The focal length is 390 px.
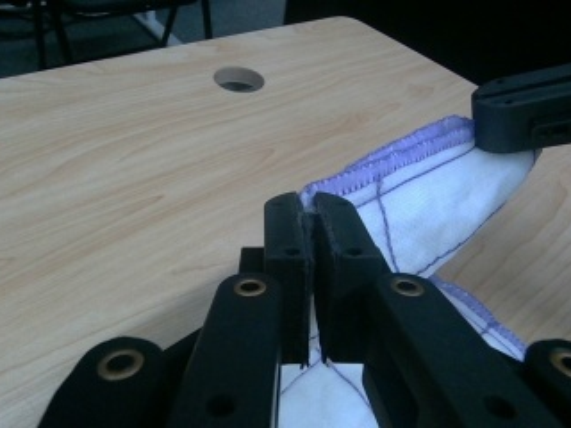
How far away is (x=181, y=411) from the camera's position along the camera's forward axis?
47 millimetres

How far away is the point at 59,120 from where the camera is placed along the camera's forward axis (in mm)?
291

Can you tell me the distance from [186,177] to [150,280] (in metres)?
0.087

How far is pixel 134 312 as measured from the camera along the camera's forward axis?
19.8cm

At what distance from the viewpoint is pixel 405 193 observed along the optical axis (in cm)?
13.4

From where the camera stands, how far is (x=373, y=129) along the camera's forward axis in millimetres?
355

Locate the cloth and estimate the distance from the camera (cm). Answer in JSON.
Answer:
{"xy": [445, 191], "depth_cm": 15.0}

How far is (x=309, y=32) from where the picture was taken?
482mm

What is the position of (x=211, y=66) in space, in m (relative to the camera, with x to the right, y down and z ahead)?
(-0.075, -0.148, 0.386)

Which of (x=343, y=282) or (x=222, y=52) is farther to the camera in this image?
(x=222, y=52)

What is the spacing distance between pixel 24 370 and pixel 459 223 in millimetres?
199

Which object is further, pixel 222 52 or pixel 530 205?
pixel 222 52

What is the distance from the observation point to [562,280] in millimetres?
267

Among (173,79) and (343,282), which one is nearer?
(343,282)

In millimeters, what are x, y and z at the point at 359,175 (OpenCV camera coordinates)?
(23, -12, 120)

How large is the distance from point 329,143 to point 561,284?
193 mm

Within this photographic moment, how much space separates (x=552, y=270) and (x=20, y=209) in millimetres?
350

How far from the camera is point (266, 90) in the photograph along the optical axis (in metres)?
0.371
